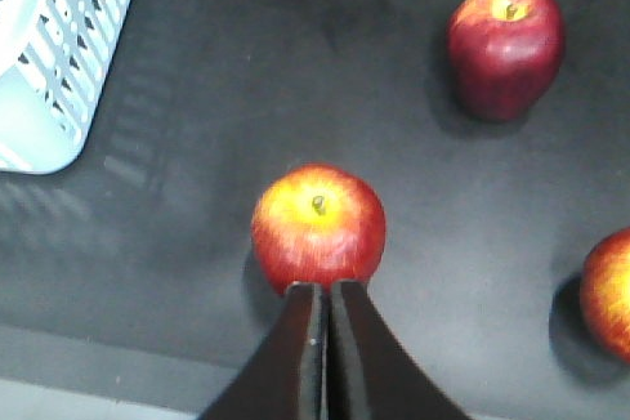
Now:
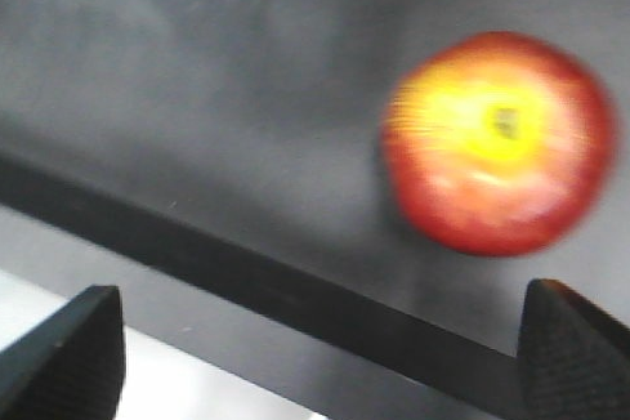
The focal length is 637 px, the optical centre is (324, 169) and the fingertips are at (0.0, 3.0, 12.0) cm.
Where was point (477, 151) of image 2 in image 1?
[304, 220]
